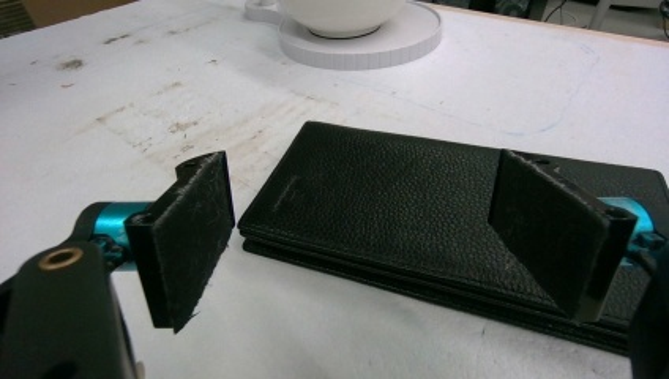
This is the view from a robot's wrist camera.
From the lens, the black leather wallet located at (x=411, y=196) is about 164 mm away.
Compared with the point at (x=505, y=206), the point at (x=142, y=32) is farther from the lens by 315 mm.
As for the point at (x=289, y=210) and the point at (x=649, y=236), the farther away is the point at (x=289, y=210).
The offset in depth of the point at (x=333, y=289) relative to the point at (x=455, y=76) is -131 mm.
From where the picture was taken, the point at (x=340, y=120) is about 247 mm away.
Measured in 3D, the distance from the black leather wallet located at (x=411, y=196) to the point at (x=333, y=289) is 56 mm.
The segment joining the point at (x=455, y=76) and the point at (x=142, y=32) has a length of 374 mm.
